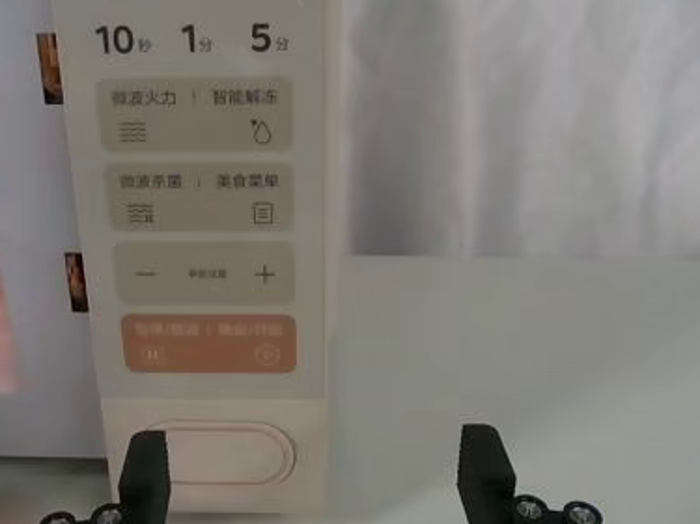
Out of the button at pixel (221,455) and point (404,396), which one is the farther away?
Point (404,396) is the farther one.
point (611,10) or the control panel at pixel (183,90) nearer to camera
The control panel at pixel (183,90), by the look of it.
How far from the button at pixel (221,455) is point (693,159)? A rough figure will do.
The distance is about 0.46 metres.
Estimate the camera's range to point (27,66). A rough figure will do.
About 0.20 metres from the camera.
